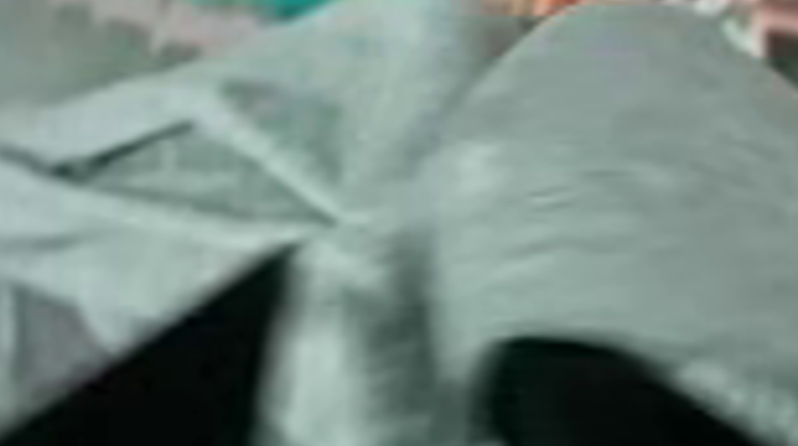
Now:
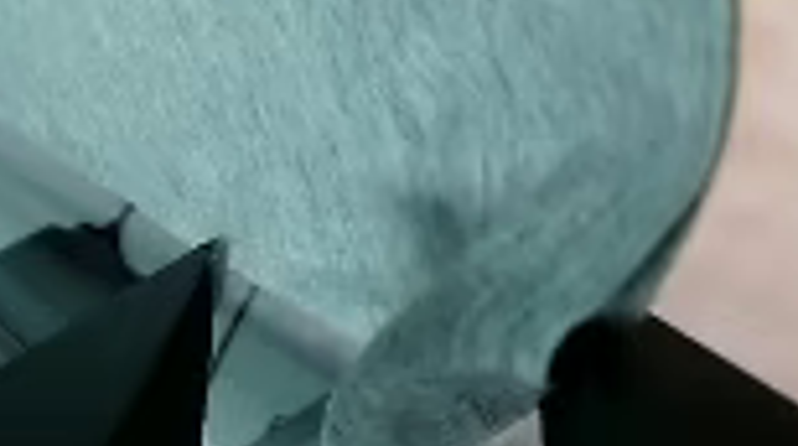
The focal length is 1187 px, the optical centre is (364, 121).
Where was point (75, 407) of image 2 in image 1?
on the gripper
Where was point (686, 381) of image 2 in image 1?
on the gripper
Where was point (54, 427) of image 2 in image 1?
on the gripper
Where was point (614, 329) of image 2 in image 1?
on the gripper
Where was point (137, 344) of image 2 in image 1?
on the gripper
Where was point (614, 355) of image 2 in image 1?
on the gripper
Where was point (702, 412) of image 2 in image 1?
on the gripper
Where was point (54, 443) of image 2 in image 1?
on the gripper
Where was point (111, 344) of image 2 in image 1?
on the gripper
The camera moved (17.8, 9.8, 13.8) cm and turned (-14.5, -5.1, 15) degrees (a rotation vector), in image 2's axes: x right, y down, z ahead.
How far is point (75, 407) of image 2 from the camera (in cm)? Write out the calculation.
In image 1: it moves with the camera, so can't triangulate
Depth by eye ≈ 13.5 cm
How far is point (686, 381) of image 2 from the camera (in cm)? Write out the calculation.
In image 1: it moves with the camera, so can't triangulate
Depth by eye ≈ 14.5 cm
